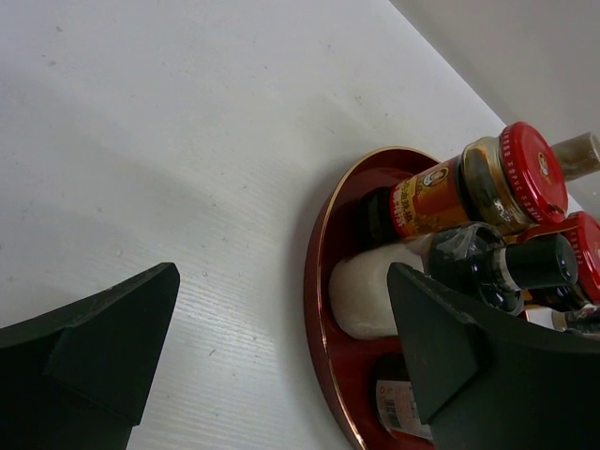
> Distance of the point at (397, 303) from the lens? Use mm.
Depth: 138 mm.
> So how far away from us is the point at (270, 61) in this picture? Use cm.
The camera is 30.7 cm from the point at (270, 61).
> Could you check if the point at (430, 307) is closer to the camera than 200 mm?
yes
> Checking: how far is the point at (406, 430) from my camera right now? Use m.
Depth: 0.240 m.
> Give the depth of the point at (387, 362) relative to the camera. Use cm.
The point at (387, 362) sits about 26.9 cm away.
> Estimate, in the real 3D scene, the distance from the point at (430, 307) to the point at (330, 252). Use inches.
Roughly 6.9 in.
